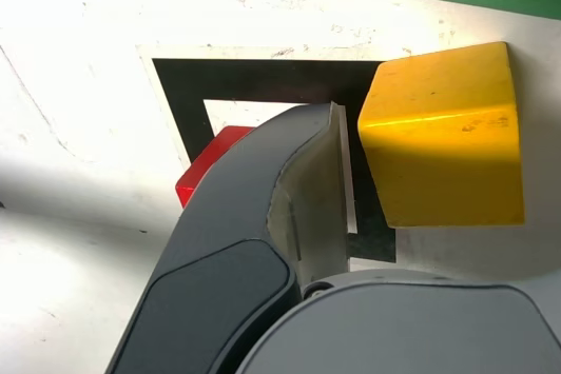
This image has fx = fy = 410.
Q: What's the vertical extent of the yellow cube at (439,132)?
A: approximately 44 mm
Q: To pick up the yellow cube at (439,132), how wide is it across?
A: approximately 39 mm
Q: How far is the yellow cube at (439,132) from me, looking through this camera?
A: approximately 103 mm
